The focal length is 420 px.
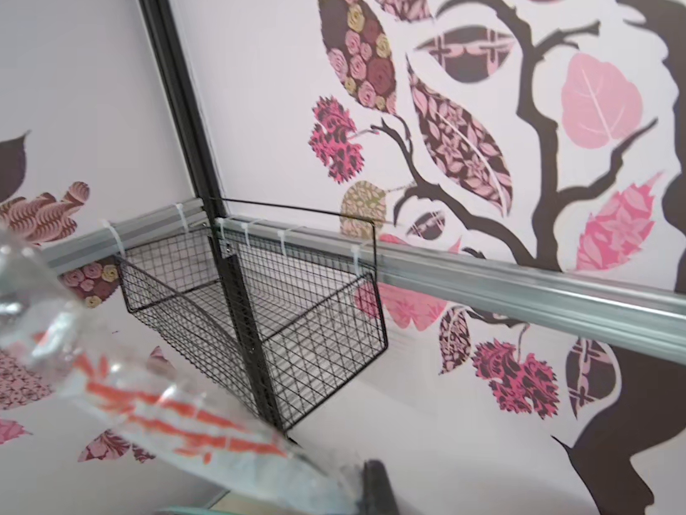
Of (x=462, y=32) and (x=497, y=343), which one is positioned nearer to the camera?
(x=462, y=32)

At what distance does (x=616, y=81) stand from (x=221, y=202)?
53.6 cm

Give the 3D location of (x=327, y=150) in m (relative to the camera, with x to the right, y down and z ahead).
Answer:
(-0.016, -0.110, 0.461)

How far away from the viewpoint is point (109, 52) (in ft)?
1.850

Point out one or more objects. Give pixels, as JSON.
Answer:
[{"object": "wire basket", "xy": [258, 303]}, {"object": "sleeve", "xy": [174, 421]}]

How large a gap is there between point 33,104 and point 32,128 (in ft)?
0.089

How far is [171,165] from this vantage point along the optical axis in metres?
0.637

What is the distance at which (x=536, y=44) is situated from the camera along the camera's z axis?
0.275m

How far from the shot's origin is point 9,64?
50.2 cm

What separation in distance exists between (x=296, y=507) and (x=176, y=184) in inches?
24.82

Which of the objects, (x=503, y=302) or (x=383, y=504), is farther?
(x=503, y=302)

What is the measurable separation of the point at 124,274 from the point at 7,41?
0.285m

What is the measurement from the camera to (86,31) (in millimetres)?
542

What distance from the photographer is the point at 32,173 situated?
1.747 feet

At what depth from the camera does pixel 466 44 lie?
30.8 cm

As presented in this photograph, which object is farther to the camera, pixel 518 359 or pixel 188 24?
pixel 188 24

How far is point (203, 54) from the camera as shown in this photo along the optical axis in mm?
553

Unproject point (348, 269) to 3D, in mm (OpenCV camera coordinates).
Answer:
(7, 12, 459)
